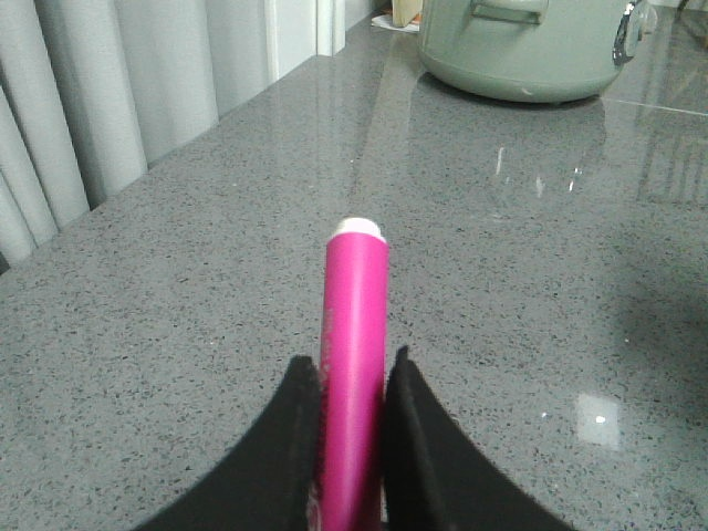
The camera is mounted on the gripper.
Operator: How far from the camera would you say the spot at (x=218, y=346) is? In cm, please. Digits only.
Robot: 31.5
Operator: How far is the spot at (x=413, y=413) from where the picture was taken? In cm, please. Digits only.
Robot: 8.9
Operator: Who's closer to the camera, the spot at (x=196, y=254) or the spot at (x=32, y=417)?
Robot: spot at (x=32, y=417)
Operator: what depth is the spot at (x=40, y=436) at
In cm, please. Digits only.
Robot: 26.6
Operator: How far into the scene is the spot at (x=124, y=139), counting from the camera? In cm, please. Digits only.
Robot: 46.0
